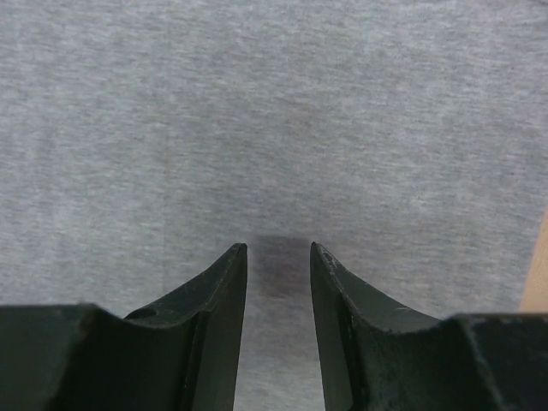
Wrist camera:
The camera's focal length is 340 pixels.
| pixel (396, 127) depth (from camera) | 14.8 cm. |
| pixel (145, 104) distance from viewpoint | 15.3 cm. |
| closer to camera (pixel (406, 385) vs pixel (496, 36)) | Pixel (406, 385). |
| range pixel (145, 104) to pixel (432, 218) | 14.2 cm. |
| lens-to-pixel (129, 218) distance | 16.5 cm. |
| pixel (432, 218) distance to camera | 15.6 cm. |
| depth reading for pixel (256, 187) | 15.8 cm. |
